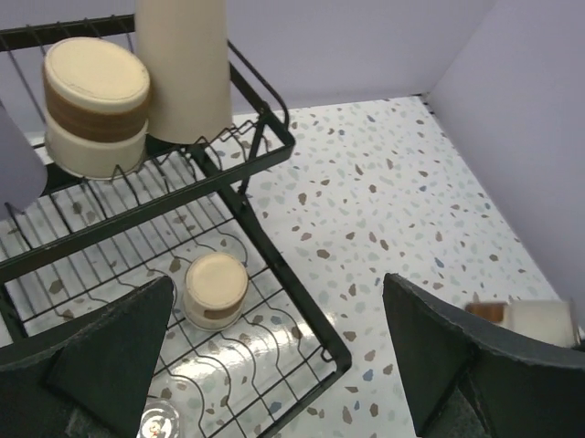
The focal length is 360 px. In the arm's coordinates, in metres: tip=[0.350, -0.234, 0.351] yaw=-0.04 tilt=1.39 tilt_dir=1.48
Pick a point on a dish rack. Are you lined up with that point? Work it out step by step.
Dish rack: at (94, 239)
Spot straight below the gripper: (218, 381)
Gap right in the picture ~ -0.105 m
Gap up in the picture ~ 0.056 m
Picture right, in the arm's axes = (cos(yaw), sin(yaw)) = (cos(-0.04), sin(-0.04)) = (0.999, -0.040)
Picture up, in the arm's axes = (-sin(yaw), cos(yaw)) = (0.040, 0.999)
Move = gap right * picture right + gap up * picture up = -0.105 * (0.999, -0.040) + 0.056 * (0.040, 0.999) = (-0.103, 0.060) m
New position = tip + move = (0.350, -0.234) + (-0.103, 0.060) = (0.247, -0.174) m
Distance to move = sqrt((-0.103)**2 + 0.060**2) = 0.119 m
Lined up (within 0.02 m)? 0.119 >= 0.02, so no
